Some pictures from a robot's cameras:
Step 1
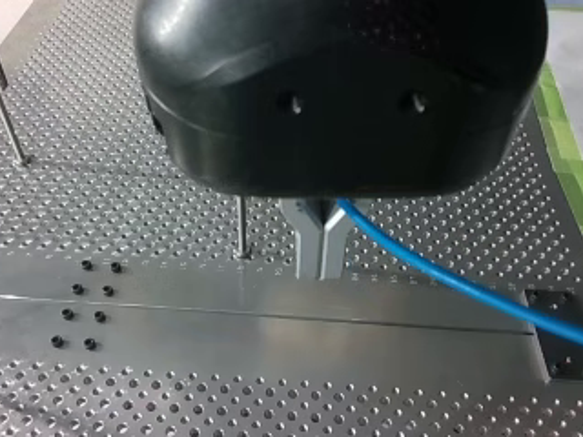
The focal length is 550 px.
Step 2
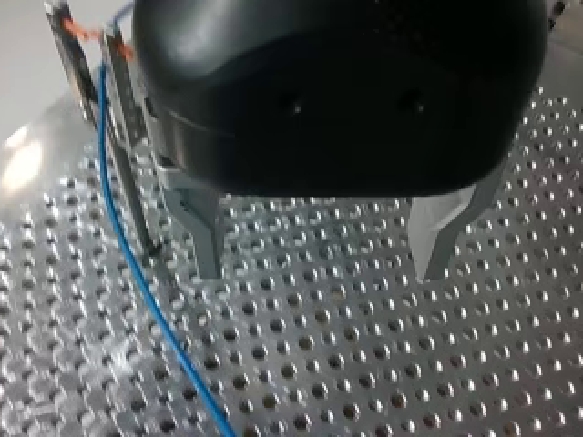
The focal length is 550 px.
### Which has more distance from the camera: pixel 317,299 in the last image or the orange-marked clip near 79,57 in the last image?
pixel 317,299 in the last image

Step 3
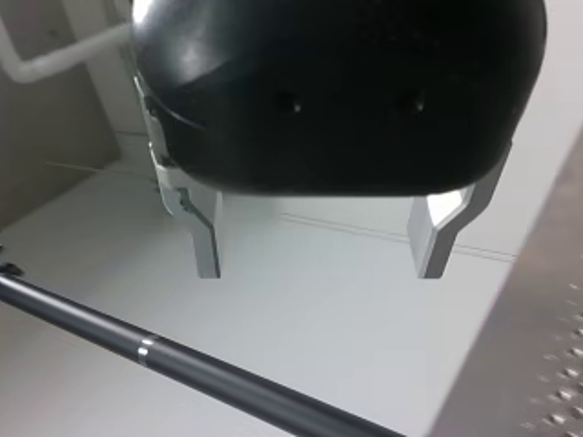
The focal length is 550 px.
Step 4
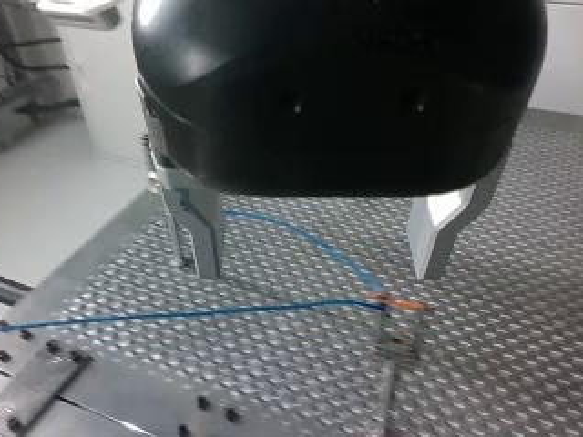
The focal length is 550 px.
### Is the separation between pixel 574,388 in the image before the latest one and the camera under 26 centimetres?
Nope

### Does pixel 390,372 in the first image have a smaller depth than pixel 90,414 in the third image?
Yep

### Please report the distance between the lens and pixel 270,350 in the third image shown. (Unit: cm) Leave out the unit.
141.4

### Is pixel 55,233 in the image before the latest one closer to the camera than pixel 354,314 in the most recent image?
Nope

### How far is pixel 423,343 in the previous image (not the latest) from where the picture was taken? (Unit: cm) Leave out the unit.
134.9

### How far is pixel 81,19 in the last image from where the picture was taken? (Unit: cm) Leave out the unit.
52.3

